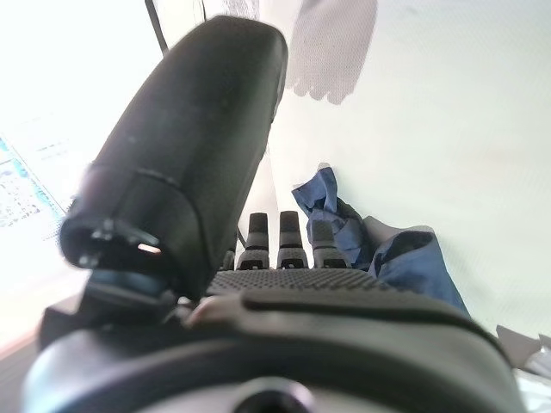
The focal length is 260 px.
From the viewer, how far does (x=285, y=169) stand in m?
0.645

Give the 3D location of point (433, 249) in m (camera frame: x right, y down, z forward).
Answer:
(0.240, 0.058, 0.353)

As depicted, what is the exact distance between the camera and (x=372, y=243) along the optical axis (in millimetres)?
480

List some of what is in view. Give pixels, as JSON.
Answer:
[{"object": "blue garment", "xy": [405, 258]}]

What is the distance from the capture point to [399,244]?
38.6cm

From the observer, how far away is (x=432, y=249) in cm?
35.3

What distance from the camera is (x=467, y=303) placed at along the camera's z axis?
37.1 cm

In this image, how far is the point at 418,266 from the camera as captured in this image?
1.159 feet

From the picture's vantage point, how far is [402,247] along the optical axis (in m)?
0.383

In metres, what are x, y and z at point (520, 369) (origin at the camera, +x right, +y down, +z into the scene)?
(0.349, 0.215, 0.335)

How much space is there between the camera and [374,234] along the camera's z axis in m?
0.470
